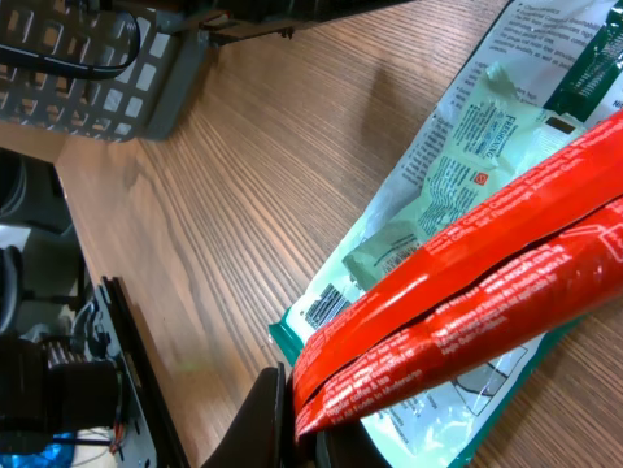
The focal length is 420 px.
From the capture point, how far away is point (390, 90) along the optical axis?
275mm

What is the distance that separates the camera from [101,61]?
0.38 meters

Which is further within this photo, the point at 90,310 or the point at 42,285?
the point at 42,285

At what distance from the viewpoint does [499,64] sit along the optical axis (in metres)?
0.21

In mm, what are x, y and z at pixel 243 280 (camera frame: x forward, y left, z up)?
(350, 57, -38)

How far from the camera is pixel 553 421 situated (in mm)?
189

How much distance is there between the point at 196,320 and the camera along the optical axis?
38.7 centimetres

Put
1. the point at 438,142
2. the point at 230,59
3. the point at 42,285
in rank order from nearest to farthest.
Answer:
the point at 438,142
the point at 230,59
the point at 42,285

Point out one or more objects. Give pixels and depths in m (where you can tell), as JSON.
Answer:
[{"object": "red sachet", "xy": [510, 293]}, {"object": "barcode", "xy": [323, 303], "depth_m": 0.267}]

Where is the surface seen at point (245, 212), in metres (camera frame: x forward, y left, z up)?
(0.359, 0.056, 0.018)

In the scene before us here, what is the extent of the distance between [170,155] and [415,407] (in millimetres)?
372

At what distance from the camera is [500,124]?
18.6 cm

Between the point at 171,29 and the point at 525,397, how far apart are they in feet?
0.75

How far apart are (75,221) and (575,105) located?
0.67m

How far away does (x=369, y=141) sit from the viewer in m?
0.28

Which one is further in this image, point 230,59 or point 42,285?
point 42,285

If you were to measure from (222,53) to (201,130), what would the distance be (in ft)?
0.26

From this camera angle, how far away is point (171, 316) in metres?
0.42
